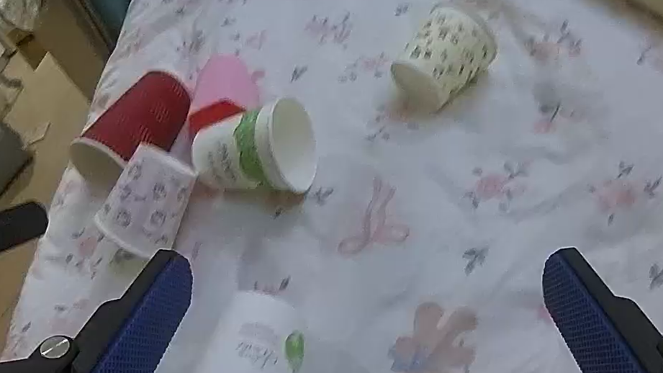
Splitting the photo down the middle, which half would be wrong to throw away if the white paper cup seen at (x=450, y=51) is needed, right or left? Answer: right
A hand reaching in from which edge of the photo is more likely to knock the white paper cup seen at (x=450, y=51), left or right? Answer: right
